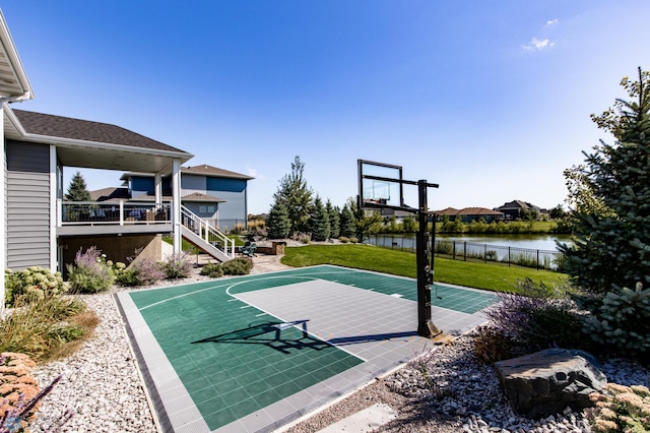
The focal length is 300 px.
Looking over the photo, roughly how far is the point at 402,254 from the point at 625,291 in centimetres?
1764

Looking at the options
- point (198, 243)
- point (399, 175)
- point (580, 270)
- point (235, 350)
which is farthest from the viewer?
point (198, 243)

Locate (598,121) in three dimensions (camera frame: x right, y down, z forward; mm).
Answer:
(8278, -2872, 8953)

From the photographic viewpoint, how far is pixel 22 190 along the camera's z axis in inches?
384

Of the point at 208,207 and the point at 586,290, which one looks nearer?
the point at 586,290

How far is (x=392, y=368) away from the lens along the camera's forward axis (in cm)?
478

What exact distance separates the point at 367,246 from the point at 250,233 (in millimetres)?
10698

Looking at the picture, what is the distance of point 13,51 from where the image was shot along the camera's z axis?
5.09 m

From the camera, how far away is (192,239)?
13.8m

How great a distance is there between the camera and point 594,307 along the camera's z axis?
426 centimetres

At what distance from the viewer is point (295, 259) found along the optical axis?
677 inches

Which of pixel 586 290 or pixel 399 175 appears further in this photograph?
pixel 399 175

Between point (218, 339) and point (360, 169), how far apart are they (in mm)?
4570

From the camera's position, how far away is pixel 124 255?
44.2 ft

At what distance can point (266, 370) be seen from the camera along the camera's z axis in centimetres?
480

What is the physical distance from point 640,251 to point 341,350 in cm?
453

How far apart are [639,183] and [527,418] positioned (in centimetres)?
364

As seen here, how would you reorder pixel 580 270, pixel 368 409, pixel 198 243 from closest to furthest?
pixel 368 409 < pixel 580 270 < pixel 198 243

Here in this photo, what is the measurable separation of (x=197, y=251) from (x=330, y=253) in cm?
818

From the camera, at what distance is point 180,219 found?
43.4ft

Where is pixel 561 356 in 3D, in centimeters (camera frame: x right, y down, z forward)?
(281, 166, 352)

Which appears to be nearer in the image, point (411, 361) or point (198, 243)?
point (411, 361)

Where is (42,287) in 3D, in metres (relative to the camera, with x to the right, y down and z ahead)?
(-7.63, 1.90, 7.98)
